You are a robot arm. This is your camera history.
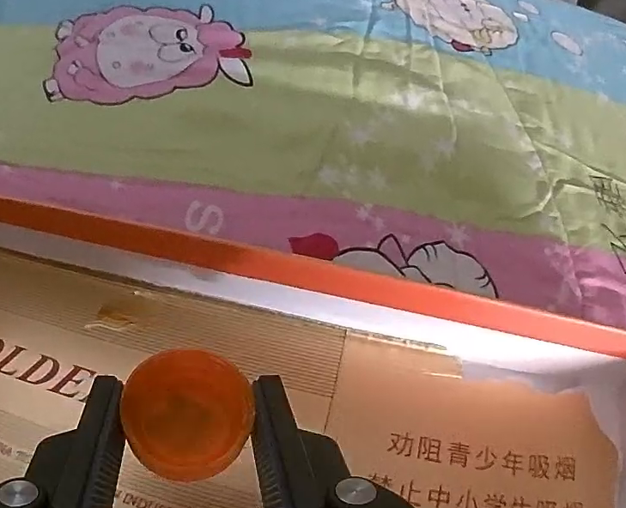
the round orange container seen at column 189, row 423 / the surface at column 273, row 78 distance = 19.3 cm
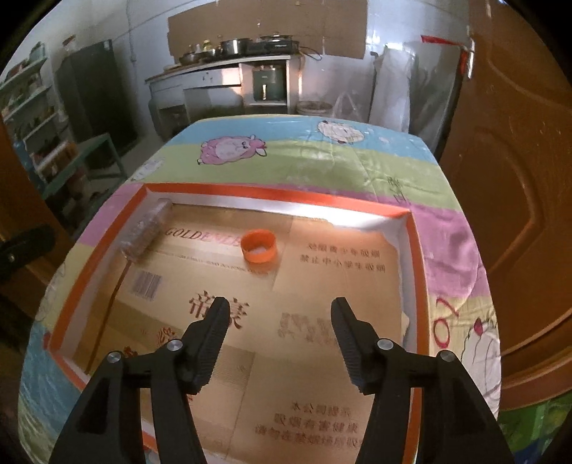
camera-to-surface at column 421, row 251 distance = 14.9 cm
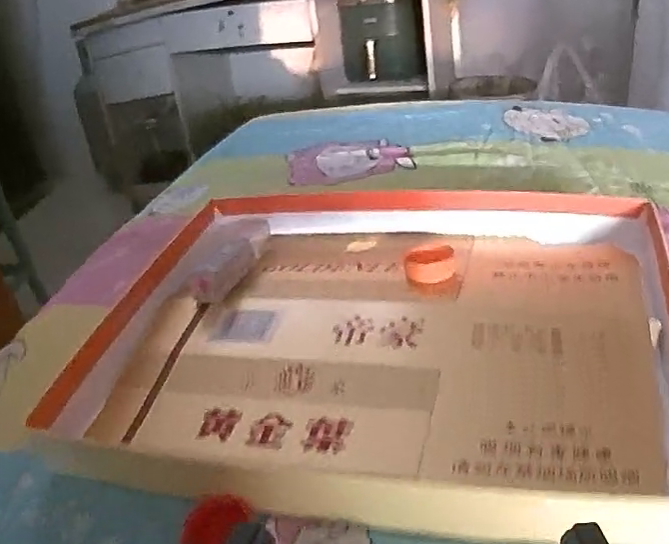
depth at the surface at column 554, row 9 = 187.3 cm
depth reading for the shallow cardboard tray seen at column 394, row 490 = 20.3 cm
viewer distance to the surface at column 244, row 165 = 59.2 cm
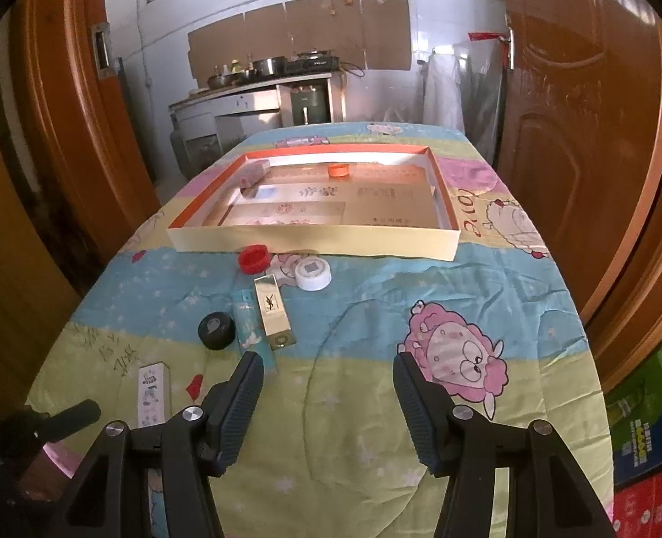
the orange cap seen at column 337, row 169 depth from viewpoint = 37.0 cm
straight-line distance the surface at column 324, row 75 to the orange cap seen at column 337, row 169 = 141.0 cm
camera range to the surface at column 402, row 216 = 29.4 cm
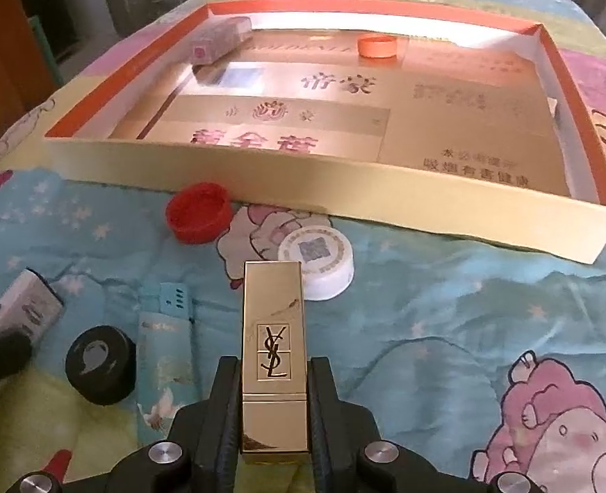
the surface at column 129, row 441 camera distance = 13.0 cm
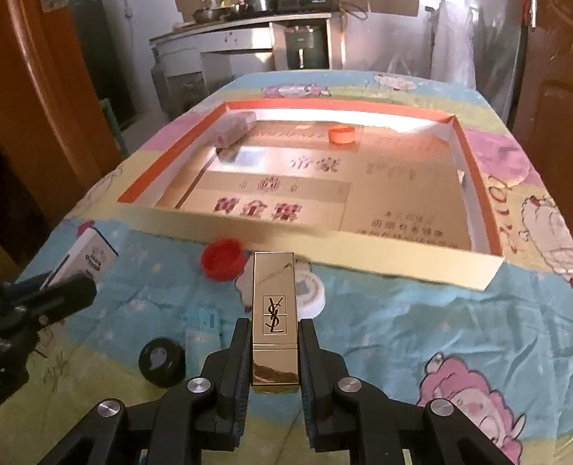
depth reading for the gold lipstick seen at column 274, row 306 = 11.6 cm
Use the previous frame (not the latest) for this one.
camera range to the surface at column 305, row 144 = 22.8 cm
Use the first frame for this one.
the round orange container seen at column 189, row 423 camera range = 10.2 cm
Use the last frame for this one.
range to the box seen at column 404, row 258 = 17.0 cm
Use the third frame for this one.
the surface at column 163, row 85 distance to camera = 193.2 cm
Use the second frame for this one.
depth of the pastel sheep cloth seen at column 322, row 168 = 27.7 cm
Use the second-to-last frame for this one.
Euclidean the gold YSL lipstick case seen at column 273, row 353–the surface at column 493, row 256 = 10.5 cm
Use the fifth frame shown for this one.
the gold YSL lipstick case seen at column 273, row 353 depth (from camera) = 11.5 cm
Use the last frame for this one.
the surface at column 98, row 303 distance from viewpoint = 19.2 cm
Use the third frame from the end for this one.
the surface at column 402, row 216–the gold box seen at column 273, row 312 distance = 17.6 cm
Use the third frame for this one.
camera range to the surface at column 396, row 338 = 31.0 cm
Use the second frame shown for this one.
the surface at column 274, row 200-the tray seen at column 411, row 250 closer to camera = the tray seen at column 411, row 250
